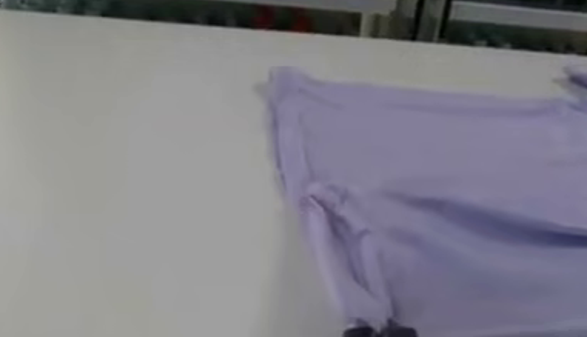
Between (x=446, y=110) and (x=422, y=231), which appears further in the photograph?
(x=446, y=110)

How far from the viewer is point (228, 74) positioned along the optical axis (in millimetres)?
472

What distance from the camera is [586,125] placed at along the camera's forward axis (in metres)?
0.440

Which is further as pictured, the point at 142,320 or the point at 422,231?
the point at 422,231

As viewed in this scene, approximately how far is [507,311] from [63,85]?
0.363 meters

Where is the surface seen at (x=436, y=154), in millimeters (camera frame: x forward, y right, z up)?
(369, 106, 10)

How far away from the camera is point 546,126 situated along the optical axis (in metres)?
0.429

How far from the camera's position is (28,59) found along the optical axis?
456mm

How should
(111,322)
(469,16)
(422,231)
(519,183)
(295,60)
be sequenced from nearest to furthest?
(111,322), (422,231), (519,183), (295,60), (469,16)

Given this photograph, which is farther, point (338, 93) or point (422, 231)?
point (338, 93)

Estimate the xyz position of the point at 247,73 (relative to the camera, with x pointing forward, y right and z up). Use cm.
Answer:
(47.9, -4.0, 8.6)

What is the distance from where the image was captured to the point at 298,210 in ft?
0.994

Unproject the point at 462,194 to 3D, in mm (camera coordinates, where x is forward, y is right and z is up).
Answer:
(316, 109, -17)

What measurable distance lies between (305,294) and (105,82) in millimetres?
276

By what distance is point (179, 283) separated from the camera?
247 millimetres

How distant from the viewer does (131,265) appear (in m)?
0.255

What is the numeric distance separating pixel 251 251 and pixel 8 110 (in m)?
0.222

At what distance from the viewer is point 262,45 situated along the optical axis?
542 mm

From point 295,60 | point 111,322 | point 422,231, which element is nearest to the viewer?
point 111,322

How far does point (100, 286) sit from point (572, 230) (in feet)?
0.868

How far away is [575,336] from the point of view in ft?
0.737

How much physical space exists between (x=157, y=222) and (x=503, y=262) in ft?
0.628

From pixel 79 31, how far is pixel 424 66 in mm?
345
